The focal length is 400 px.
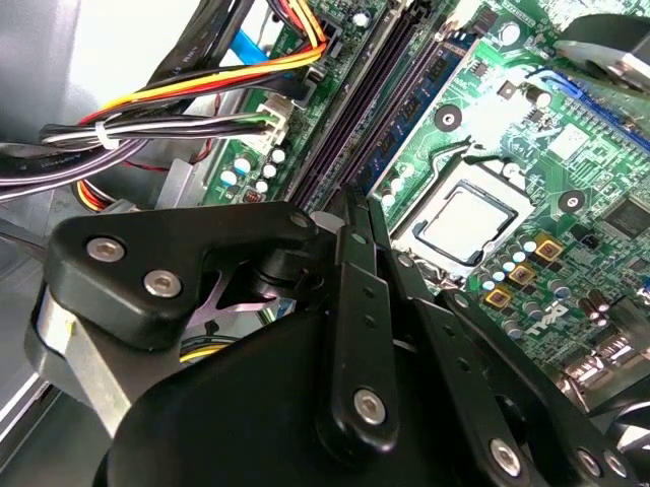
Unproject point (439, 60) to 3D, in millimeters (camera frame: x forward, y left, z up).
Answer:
(163, -47, 73)

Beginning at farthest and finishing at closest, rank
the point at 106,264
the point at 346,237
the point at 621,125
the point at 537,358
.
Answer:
the point at 537,358 → the point at 621,125 → the point at 346,237 → the point at 106,264

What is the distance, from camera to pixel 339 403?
63 mm

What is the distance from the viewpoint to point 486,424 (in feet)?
0.24

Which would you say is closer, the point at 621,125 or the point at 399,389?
the point at 399,389

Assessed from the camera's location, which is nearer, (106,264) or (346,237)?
(106,264)

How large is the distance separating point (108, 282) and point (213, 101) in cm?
14.2

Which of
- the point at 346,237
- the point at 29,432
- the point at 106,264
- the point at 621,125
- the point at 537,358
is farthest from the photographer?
the point at 537,358

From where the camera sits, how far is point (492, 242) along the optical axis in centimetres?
20.2

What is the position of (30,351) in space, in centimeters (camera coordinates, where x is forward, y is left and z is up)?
(8.3, 6.1, -2.3)

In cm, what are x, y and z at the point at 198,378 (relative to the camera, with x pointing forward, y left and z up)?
(6.4, 2.0, -2.2)

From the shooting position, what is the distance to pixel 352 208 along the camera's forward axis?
15.3cm

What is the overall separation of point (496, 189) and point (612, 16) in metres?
0.09

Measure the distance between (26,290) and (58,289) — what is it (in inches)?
4.24

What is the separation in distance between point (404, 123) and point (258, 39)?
0.07m

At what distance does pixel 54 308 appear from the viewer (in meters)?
0.07

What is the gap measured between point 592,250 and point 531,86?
94 millimetres

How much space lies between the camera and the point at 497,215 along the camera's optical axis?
0.638ft

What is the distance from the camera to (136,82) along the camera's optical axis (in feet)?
0.65

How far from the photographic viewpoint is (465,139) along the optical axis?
18.1cm

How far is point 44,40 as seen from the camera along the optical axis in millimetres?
192

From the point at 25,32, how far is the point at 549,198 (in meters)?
0.26

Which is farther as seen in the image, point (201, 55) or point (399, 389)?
point (201, 55)
